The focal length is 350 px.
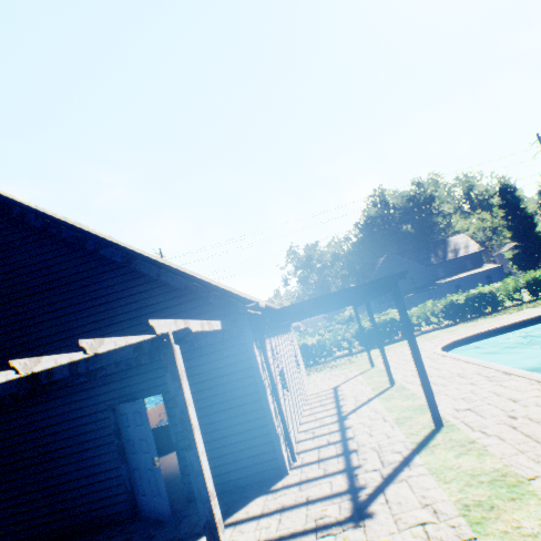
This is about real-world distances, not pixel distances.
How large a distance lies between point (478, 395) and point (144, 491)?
7465 mm

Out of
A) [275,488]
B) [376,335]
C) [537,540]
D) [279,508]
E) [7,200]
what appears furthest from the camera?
[376,335]

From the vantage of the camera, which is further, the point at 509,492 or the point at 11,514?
the point at 11,514

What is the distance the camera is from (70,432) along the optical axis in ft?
24.6

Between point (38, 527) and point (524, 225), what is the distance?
58026mm

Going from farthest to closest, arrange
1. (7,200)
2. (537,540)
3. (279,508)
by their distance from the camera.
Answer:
(7,200) → (279,508) → (537,540)

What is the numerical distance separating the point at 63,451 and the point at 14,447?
1.06m

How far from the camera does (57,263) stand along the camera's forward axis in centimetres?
809

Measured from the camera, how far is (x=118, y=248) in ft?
24.2

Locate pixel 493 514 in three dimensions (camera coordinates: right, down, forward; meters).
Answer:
(2.55, 2.80, 3.69)

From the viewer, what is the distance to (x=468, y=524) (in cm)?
367

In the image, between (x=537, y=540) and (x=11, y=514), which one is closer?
(x=537, y=540)

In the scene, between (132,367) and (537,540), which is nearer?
(537,540)

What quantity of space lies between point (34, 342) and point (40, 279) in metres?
1.32

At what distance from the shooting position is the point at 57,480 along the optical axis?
24.2 ft

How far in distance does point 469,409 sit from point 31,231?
10203 mm

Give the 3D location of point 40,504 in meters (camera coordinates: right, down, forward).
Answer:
(-4.61, 4.77, 7.35)

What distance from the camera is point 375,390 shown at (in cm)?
1132

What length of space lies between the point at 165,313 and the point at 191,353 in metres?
0.99

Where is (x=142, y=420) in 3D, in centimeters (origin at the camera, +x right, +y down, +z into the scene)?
(-238, 286, 678)

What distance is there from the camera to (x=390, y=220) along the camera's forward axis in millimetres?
77738

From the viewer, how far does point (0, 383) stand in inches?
174

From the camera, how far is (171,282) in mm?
7209
